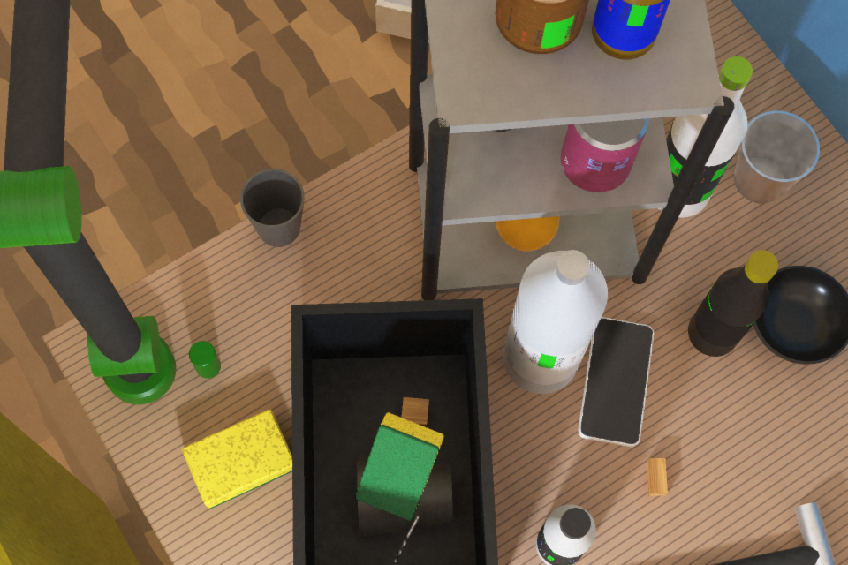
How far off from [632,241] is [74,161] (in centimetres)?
130.6

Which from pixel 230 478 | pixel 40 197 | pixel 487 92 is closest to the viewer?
pixel 40 197

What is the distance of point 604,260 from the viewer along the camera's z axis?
62.82 inches

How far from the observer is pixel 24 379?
2.39 meters

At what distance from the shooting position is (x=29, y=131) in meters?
1.10

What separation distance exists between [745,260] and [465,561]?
489 mm

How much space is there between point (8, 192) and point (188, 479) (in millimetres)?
541

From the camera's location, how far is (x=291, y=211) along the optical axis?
161.8 cm

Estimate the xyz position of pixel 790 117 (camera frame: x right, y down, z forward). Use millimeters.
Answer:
(426, -192, 1575)

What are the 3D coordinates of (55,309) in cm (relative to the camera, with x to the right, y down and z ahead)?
(-66.4, 4.8, 243.6)

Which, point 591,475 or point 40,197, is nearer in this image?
point 40,197

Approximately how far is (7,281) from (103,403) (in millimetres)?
999

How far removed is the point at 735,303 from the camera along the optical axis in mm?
1427

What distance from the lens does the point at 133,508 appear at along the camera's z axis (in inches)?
91.30

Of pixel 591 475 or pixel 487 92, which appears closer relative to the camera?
pixel 487 92

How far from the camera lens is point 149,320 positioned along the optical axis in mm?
1448

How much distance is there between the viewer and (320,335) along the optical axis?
1.47 meters
